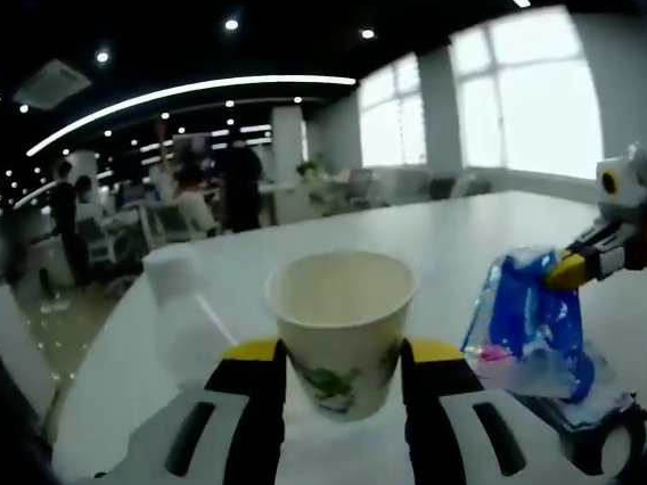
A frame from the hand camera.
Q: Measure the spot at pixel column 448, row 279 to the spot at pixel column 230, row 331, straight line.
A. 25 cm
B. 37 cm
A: B
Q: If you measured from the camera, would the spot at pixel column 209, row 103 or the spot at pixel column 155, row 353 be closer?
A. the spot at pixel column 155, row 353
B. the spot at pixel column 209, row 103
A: A
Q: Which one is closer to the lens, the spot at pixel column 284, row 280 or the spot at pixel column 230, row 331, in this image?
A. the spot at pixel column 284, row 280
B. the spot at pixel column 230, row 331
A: A
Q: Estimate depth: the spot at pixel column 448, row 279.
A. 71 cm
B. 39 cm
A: B
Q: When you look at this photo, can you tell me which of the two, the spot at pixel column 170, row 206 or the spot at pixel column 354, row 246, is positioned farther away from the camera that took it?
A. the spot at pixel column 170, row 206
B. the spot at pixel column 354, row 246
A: A
